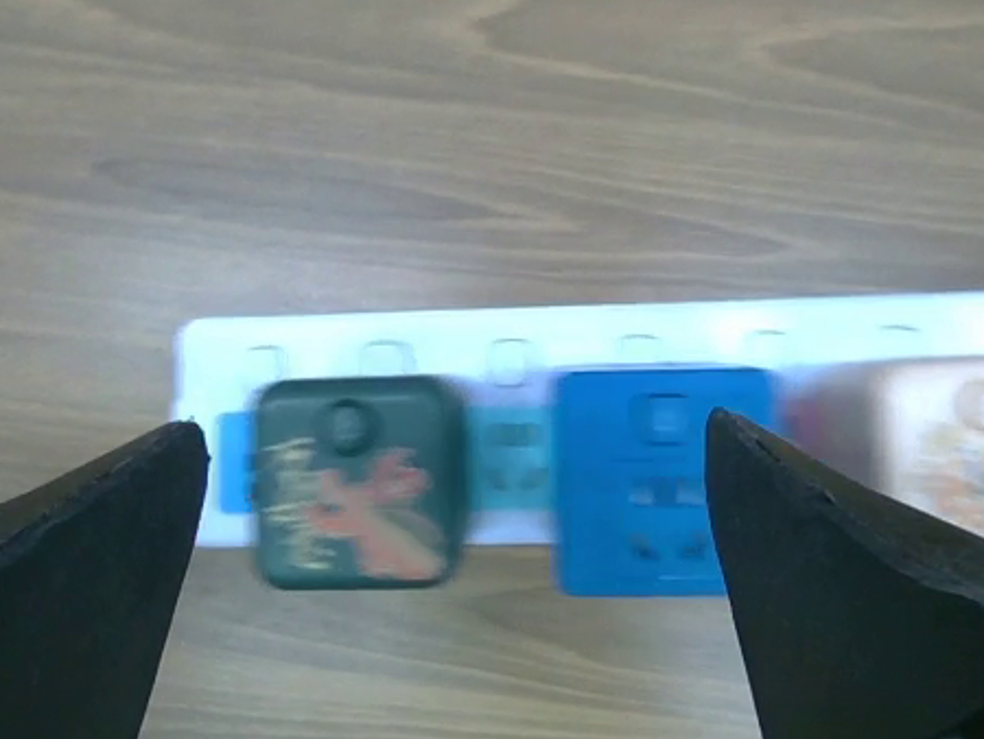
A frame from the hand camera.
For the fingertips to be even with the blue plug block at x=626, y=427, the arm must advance 1.7 inches.
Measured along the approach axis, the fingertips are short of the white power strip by 3.8 inches.
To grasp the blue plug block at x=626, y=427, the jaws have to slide right.
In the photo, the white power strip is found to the right of the gripper.
